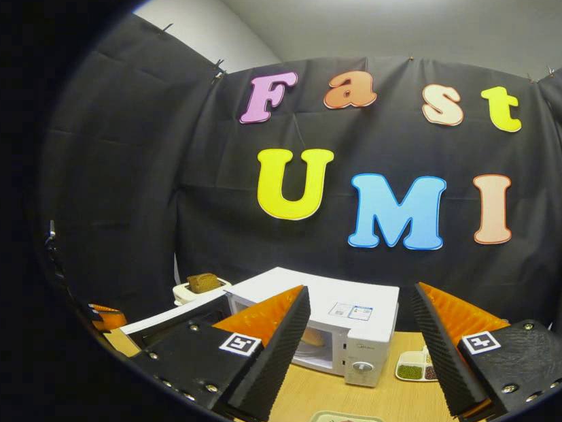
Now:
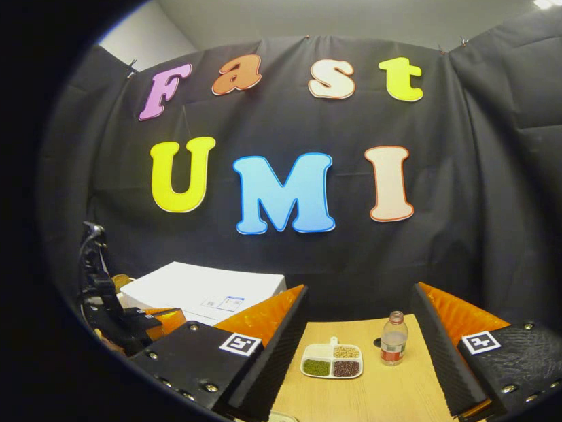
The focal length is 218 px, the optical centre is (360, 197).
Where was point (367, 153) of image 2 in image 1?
[476, 180]
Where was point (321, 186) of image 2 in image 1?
[435, 208]
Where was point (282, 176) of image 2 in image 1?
[399, 195]
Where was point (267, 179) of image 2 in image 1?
[385, 197]
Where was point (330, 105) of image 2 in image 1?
[442, 130]
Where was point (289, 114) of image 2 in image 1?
[407, 136]
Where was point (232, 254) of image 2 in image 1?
[339, 265]
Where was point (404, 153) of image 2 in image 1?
[507, 182]
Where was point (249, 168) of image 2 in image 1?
[367, 185]
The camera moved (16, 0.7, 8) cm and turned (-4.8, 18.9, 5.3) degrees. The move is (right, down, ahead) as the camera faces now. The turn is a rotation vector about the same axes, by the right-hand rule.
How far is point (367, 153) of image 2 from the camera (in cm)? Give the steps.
Same point in image 1: (476, 180)
Lens distortion: too large to triangulate
Estimated depth ≈ 84.4 cm
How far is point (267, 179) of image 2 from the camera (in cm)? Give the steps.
Same point in image 1: (385, 197)
Lens distortion: too large to triangulate
Estimated depth ≈ 76.3 cm
